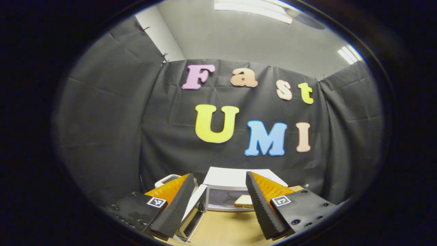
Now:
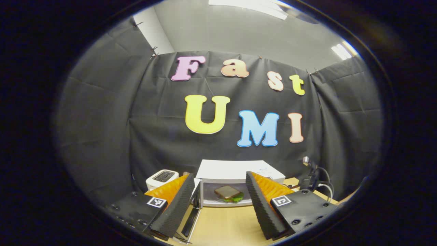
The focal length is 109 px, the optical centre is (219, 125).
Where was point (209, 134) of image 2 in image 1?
[218, 143]
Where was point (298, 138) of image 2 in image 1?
[305, 147]
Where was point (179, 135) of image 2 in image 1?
[189, 143]
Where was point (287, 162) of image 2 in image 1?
[293, 170]
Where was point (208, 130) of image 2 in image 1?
[217, 139]
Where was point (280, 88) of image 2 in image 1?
[289, 97]
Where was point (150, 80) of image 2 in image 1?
[162, 88]
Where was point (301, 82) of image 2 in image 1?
[310, 90]
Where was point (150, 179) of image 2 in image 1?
[159, 183]
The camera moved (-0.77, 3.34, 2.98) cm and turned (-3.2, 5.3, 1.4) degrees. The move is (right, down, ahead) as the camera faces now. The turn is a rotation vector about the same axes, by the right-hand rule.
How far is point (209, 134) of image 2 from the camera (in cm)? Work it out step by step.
In image 1: (218, 143)
Lens distortion: small
Without the rotation = (218, 143) rotated by (3.2, -5.3, -1.4) degrees = (208, 137)
Parallax in y = 137 - 134 = 3 px, too small to triangulate
Depth by eye ≈ 79.3 cm
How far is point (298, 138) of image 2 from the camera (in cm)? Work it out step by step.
In image 1: (305, 147)
Lens distortion: too large to triangulate
Depth by eye ≈ 79.7 cm
